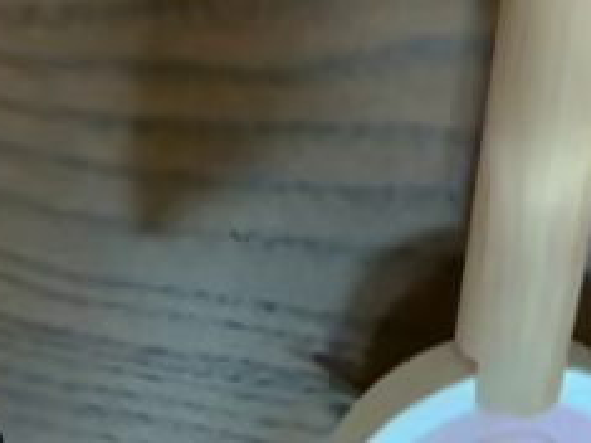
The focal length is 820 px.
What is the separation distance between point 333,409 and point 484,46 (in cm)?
6.5

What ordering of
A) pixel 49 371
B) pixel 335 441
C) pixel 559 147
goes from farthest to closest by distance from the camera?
1. pixel 49 371
2. pixel 335 441
3. pixel 559 147

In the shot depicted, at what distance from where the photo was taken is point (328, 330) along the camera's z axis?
131 millimetres

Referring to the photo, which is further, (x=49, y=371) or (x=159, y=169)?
(x=49, y=371)

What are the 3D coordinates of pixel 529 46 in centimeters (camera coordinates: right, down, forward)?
(2.8, -2.1, 9.3)

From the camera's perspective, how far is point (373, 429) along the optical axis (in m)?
0.110

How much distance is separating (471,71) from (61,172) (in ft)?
0.204

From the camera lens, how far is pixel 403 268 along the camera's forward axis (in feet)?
0.401

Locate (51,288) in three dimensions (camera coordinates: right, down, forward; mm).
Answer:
(-38, 10, 137)

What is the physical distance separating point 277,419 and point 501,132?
0.067 meters

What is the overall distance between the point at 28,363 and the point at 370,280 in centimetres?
6.1

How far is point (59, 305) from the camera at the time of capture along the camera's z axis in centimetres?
13.9

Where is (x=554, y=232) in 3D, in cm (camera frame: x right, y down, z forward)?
(3.2, 0.1, 9.8)

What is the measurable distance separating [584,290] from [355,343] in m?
0.036

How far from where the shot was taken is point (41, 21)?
0.115 meters

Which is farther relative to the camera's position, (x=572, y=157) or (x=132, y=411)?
(x=132, y=411)

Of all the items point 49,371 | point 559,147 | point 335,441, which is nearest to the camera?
point 559,147

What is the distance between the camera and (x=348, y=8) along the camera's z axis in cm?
10.6

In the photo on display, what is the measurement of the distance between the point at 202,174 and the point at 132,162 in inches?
0.41

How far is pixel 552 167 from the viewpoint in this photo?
9.6cm

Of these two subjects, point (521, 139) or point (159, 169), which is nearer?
point (521, 139)

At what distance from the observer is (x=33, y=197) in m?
0.130

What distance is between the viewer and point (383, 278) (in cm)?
12.4
